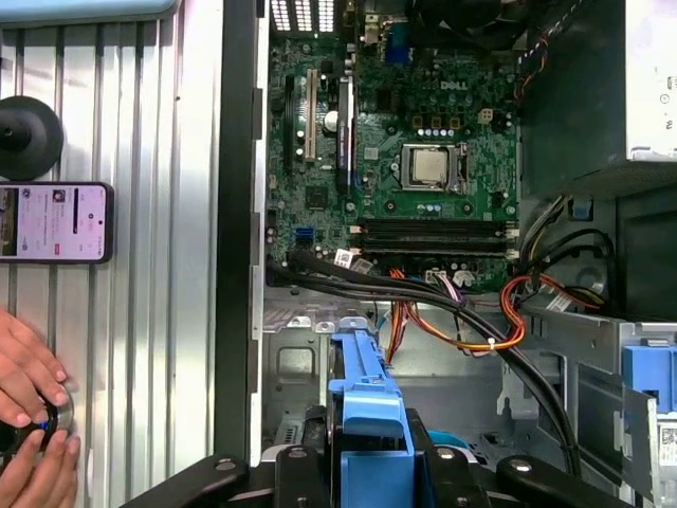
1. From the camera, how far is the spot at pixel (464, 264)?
39.5 centimetres
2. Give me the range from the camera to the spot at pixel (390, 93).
40.5 centimetres
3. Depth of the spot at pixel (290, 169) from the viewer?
40.1 centimetres
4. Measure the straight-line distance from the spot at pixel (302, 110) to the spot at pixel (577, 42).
23.6 centimetres
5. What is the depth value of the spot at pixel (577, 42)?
32.4 centimetres
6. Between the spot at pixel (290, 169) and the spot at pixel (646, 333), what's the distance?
30.8 centimetres
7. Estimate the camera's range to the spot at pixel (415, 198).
40.5 centimetres
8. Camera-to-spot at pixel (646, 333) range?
26.1 centimetres
